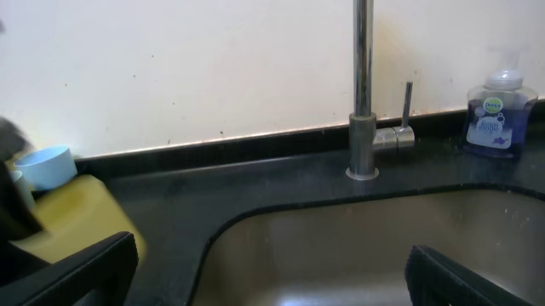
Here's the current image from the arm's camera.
Is the faucet at (x=371, y=139) still farther away than 0.16 metres along the line the tool tip is pointing?
(1) Yes (2) No
(1)
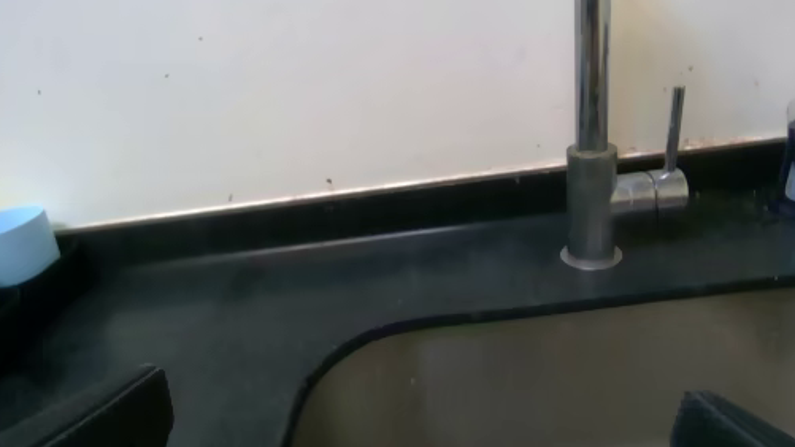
Is the faucet at (x=648, y=192) still farther away than 0.5 metres along the line the tool tip is pointing?
(1) Yes (2) No
(2)
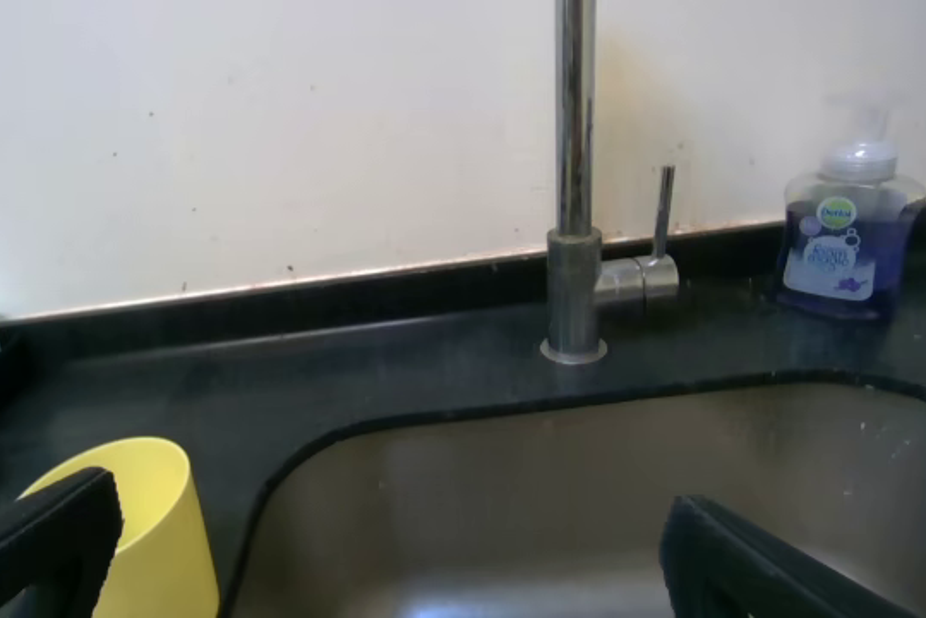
Is the yellow cup at (x=162, y=581) still farther away than 0.031 metres along the line the tool tip is pointing?
(1) Yes (2) No
(1)
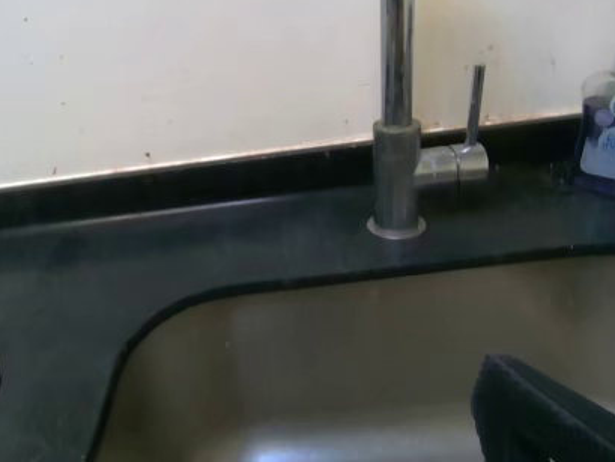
Is the faucet at (x=412, y=167) still farther away than 0.63 metres along the line the tool tip is pointing?
(1) No (2) Yes
(1)
